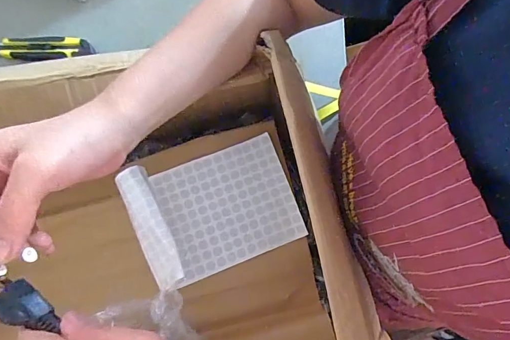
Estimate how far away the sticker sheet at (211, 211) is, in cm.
40.3
